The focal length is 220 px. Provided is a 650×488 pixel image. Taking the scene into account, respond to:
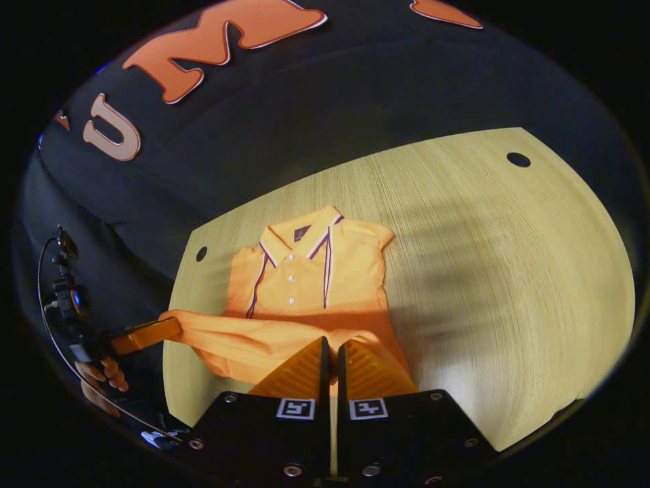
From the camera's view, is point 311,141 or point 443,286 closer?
point 443,286

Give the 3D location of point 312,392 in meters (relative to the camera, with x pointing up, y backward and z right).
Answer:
(-0.079, -0.079, -0.006)

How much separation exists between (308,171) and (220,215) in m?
0.320

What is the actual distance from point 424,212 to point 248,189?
1.418 feet

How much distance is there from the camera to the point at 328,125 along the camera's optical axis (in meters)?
0.379

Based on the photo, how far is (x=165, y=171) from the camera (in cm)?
42.5

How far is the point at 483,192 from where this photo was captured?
292mm

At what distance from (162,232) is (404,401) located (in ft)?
2.411

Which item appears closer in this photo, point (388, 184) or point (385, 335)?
point (385, 335)

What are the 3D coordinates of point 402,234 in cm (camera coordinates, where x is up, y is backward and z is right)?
(1.8, -32.0, 12.0)

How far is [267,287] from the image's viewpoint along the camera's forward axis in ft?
1.183

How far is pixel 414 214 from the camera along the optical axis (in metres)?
0.330

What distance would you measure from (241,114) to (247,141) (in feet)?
0.251

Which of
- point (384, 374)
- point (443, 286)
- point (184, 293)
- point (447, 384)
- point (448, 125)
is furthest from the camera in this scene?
point (184, 293)

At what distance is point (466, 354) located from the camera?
0.601 ft

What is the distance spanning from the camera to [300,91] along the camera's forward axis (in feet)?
0.991

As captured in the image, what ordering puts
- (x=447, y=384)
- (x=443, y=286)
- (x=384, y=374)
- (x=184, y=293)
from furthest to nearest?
(x=184, y=293), (x=443, y=286), (x=447, y=384), (x=384, y=374)

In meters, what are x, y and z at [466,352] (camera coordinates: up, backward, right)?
(-0.144, -0.186, 0.167)

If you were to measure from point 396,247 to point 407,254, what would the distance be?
2.3 cm

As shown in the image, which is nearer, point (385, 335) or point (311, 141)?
point (385, 335)

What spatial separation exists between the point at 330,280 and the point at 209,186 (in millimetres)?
444

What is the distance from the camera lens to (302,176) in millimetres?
510

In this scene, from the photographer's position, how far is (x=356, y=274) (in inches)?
11.83
